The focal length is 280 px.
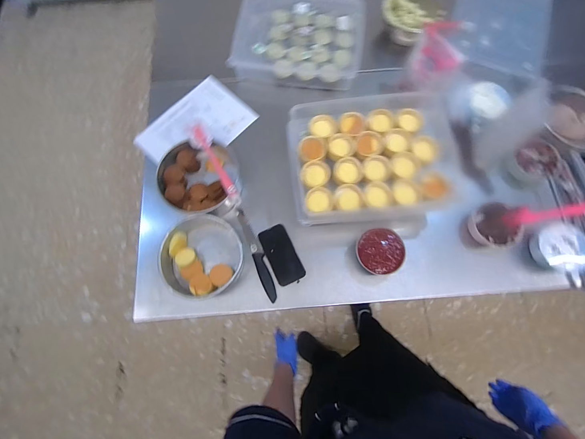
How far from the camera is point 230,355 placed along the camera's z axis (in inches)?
51.96

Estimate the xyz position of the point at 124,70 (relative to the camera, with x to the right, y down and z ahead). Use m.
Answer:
(-1.009, -0.899, 1.667)

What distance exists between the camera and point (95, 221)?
1462 mm

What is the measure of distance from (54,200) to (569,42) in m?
2.77

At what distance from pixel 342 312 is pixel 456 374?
23.06 inches

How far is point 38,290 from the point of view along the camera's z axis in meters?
1.38

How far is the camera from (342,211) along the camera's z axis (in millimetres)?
638

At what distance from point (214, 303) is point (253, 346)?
0.76 metres

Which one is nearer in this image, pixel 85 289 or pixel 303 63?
pixel 303 63

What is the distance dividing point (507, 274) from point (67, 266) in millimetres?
1841

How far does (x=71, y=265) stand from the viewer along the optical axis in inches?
55.63

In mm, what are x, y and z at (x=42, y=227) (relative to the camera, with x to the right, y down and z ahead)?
(-1295, 40, 1436)

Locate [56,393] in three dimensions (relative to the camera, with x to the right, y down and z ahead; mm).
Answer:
(-1070, 788, 1257)

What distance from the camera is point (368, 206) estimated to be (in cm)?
63.6

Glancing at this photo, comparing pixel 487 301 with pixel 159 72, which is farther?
pixel 487 301

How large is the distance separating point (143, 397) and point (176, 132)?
1243mm

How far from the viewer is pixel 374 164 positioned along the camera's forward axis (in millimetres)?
658

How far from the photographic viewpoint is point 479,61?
0.85 metres

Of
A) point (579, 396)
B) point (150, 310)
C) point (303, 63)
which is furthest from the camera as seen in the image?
point (579, 396)

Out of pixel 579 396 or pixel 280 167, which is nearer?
pixel 280 167

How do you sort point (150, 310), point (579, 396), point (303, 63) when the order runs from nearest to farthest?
point (150, 310), point (303, 63), point (579, 396)

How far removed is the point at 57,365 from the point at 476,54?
6.958 ft

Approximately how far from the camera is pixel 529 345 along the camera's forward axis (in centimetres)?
128.9
